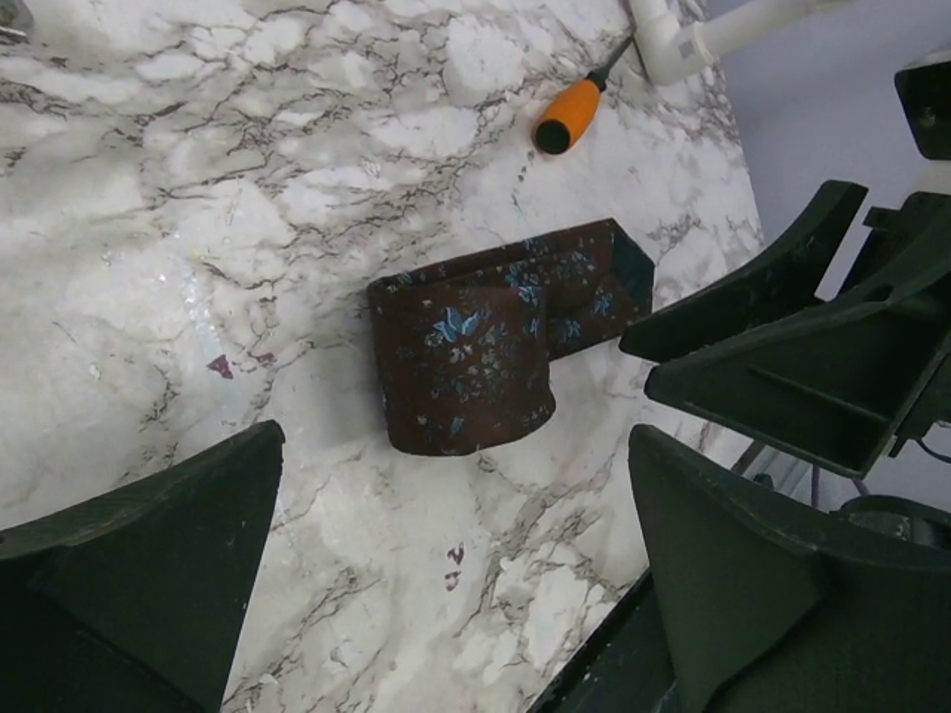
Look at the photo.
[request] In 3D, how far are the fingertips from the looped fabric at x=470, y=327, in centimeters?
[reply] 6.7 cm.
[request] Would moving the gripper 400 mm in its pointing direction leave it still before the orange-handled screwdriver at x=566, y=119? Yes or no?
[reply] No.
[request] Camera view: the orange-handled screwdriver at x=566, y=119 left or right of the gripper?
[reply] Right.
